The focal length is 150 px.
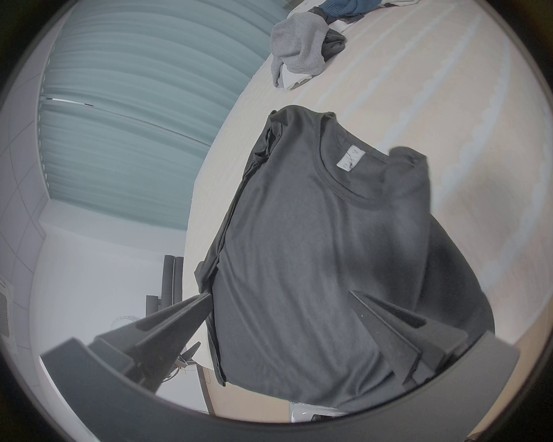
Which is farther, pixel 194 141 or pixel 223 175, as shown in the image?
pixel 194 141

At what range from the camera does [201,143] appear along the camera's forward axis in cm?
134.5

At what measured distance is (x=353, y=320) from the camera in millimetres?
112

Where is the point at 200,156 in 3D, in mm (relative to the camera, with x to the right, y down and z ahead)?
(-832, -713, 1459)

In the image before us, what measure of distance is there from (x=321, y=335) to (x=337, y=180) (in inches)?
6.81

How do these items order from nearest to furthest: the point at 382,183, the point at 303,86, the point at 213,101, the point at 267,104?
the point at 382,183
the point at 303,86
the point at 267,104
the point at 213,101

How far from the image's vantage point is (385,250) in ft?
0.356

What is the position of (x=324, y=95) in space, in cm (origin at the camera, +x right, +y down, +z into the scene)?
(8.4, -21.9, 20.4)

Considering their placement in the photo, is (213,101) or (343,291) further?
(213,101)

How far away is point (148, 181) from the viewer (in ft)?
4.734

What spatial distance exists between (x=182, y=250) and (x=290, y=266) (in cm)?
258.5

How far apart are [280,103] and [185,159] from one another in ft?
5.065

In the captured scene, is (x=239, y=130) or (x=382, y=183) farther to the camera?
(x=239, y=130)

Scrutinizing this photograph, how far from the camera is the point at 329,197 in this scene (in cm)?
16.5

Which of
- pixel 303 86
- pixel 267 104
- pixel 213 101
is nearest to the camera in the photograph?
pixel 303 86

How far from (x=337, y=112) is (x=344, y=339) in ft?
0.917

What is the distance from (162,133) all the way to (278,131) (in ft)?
5.133

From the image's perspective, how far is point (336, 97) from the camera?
18.2cm

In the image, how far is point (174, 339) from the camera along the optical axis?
4.8 cm

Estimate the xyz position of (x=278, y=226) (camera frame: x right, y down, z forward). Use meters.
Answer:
(0.004, 0.008, 0.224)

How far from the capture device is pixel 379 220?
0.119 m

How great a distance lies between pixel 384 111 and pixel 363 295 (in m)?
0.193

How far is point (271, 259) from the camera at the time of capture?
218 millimetres
